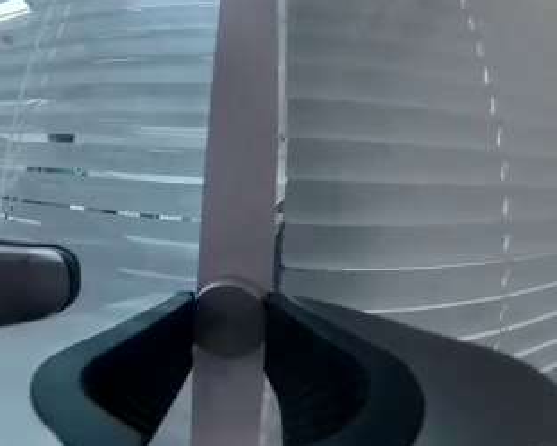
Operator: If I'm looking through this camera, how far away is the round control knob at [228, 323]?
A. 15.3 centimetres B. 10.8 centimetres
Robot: B.
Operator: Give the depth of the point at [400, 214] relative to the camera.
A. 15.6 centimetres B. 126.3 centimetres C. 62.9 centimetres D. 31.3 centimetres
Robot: A.
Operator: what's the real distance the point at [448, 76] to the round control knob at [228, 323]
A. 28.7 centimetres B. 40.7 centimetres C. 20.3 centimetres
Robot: C.
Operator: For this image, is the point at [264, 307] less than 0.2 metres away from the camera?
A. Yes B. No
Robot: A.
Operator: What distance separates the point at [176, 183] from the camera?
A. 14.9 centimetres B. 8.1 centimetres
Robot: A.
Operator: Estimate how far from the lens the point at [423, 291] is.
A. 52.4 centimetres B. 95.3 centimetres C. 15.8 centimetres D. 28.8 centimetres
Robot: C.
